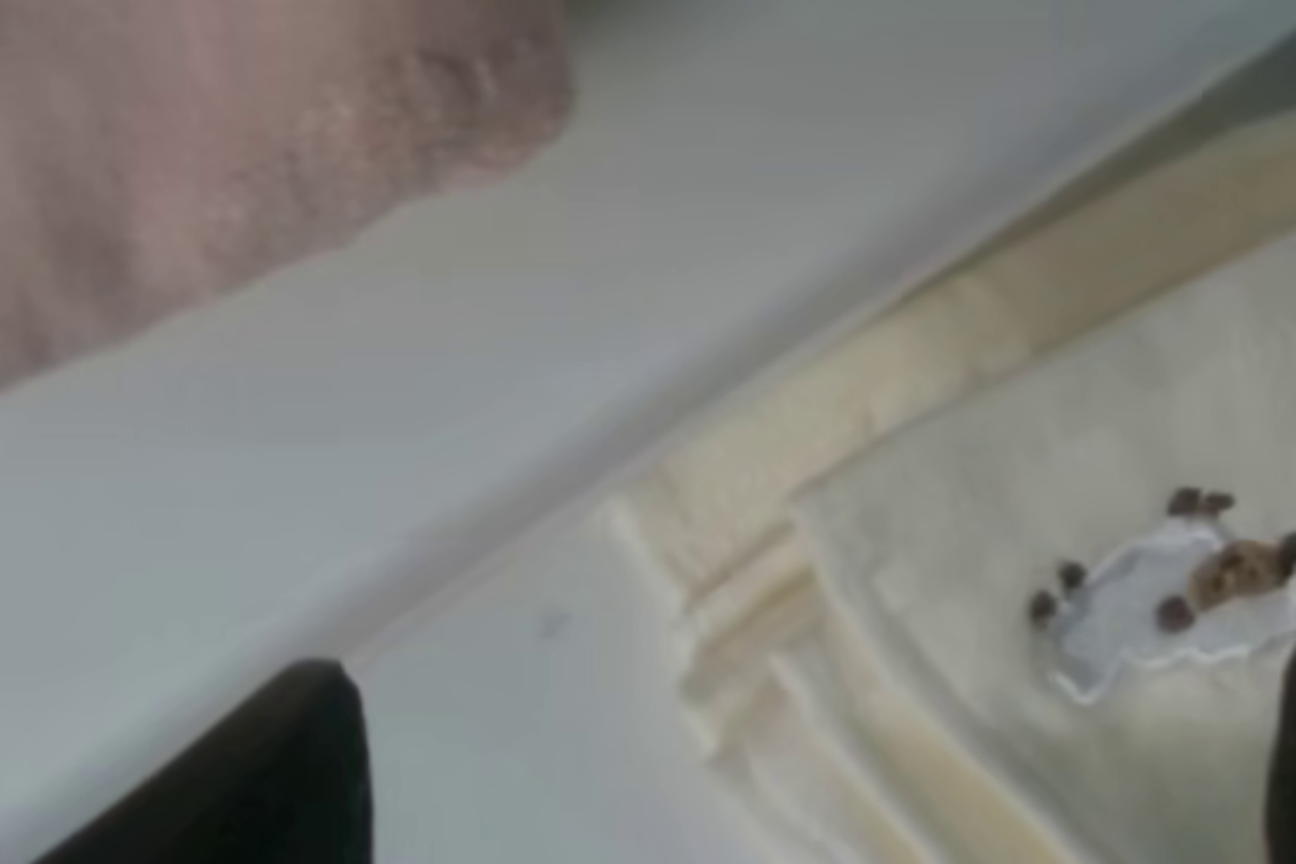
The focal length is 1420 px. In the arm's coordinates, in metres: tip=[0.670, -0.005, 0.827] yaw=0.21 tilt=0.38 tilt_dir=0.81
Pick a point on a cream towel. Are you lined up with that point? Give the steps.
Cream towel: at (707, 527)
Going straight down, the gripper lands at: (608, 478)
Offset right in the image ≈ 0.013 m
Offset up in the image ≈ -0.009 m
Image right, in the arm's axes = (cos(yaw), sin(yaw)) = (cos(0.21), sin(0.21)) = (0.978, 0.208)
Image up, in the arm's axes = (-sin(yaw), cos(yaw)) = (-0.208, 0.978)
Move = offset right × image right + offset up × image up = 0.013 × (0.978, 0.208) + (-0.009) × (-0.208, 0.978) = (0.015, -0.006) m
Goal = tip + move = (0.670, -0.005) + (0.015, -0.006) = (0.685, -0.011) m
Length of the move = √(0.015² + (-0.006)²) = 0.016 m
Lined up (within 0.02 m)? 0.016 < 0.02, so yes
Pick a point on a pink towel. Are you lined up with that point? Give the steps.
Pink towel: at (278, 12)
Going straight down, the gripper lands at: (608, 478)
Offset right in the image ≈ -0.039 m
Offset up in the image ≈ 0.060 m
Image right, in the arm's axes = (cos(yaw), sin(yaw)) = (cos(0.21), sin(0.21)) = (0.978, 0.208)
Image up, in the arm's axes = (-sin(yaw), cos(yaw)) = (-0.208, 0.978)
Move = offset right × image right + offset up × image up = -0.039 × (0.978, 0.208) + 0.060 × (-0.208, 0.978) = (-0.051, 0.051) m
Goal = tip + move = (0.670, -0.005) + (-0.051, 0.051) = (0.619, 0.046) m
Length of the move = √((-0.051)² + 0.051²) = 0.072 m
Lined up (within 0.02 m)? 0.072 ≥ 0.02, so no
